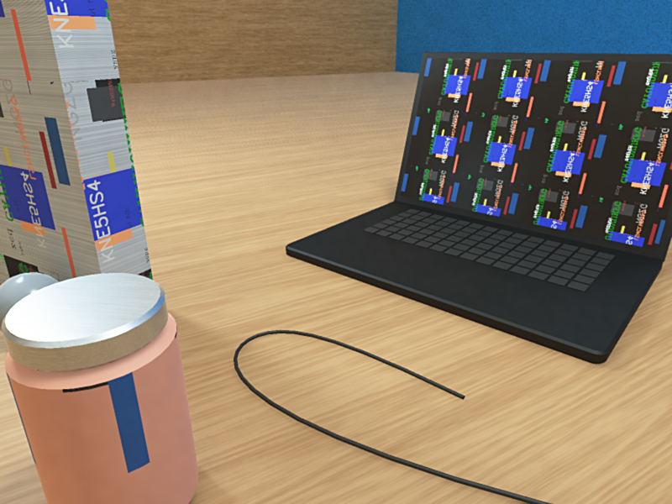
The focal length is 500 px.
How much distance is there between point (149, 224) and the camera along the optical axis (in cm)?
69.5

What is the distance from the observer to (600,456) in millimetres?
304

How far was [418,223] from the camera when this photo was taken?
655 mm

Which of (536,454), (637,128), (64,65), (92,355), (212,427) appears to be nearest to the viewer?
(92,355)

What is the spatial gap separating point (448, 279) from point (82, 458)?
0.365 meters

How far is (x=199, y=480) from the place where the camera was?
0.950 feet

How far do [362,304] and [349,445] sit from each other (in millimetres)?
182

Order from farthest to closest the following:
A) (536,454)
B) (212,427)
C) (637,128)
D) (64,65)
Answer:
(637,128) → (64,65) → (212,427) → (536,454)

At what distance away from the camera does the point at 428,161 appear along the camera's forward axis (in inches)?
28.08

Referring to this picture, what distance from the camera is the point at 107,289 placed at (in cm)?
24.5

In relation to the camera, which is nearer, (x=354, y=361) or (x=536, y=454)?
(x=536, y=454)

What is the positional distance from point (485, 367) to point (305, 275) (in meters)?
0.224

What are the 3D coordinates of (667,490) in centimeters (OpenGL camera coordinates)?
(18.4, -13.3, -28.1)

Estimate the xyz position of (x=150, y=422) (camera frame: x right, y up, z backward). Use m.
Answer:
(-0.085, -0.078, -0.231)

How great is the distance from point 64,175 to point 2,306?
11.3cm

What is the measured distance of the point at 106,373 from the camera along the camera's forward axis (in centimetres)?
21.2

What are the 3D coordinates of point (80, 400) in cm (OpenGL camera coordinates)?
(-10.6, -6.2, -21.0)

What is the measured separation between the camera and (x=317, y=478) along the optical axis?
11.44 inches

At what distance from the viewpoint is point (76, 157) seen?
385 mm

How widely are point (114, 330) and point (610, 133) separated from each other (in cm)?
56.5

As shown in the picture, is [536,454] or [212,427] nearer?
[536,454]

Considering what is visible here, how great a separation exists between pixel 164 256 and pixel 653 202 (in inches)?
21.67
